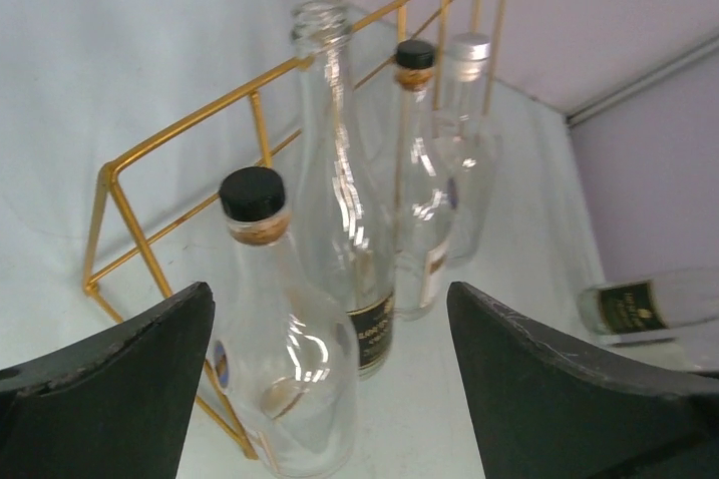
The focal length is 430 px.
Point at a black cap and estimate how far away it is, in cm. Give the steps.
Position in the image: (251, 192)
Edge pixels: (220, 202), (282, 186)
Span in pixels = √((282 - 220)² + (202 - 186)²) = 64 px
True span ≈ 2.6 cm
Depth = focal length · true span / span in pixels = 430 · 2.6 / 64 = 17.5 cm
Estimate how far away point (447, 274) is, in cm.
55.6
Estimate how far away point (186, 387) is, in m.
0.124
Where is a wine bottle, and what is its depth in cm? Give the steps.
Position in the image: (635, 311)
Edge pixels: (663, 273), (675, 337)
Span in pixels = √((675 - 663)² + (337 - 273)²) = 65 px
True span ≈ 9.0 cm
Depth = focal length · true span / span in pixels = 430 · 9.0 / 65 = 59.5 cm
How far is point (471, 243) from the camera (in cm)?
46.3
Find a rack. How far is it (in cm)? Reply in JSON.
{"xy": [109, 188], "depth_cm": 16.9}
